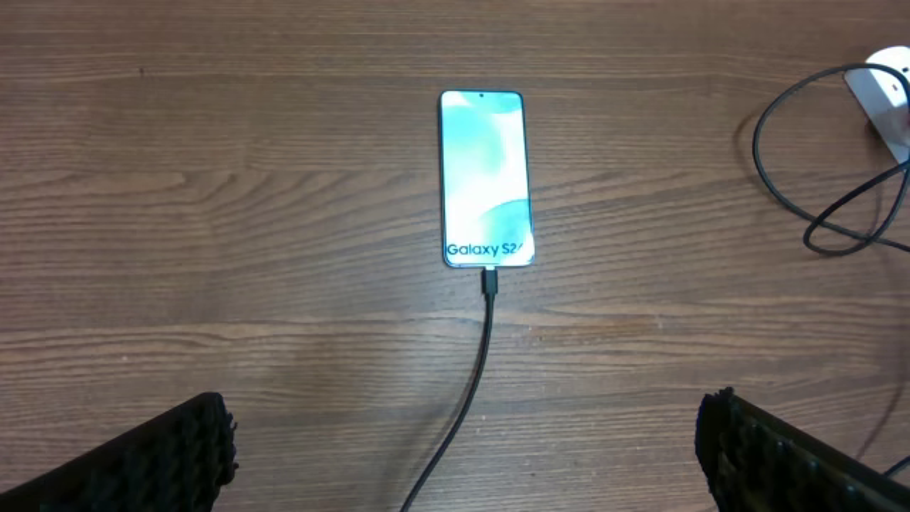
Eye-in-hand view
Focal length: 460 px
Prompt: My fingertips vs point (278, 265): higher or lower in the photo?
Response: In the photo, the fingertips appear lower than point (278, 265).

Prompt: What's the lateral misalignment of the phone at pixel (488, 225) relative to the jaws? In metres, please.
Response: That's 0.03m right.

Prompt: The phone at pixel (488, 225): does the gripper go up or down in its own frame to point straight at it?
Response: Shift down.

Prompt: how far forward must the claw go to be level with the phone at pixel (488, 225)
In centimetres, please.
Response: About 29cm, forward only.

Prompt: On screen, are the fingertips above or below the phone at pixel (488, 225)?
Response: In the picture, the fingertips are below the phone at pixel (488, 225).

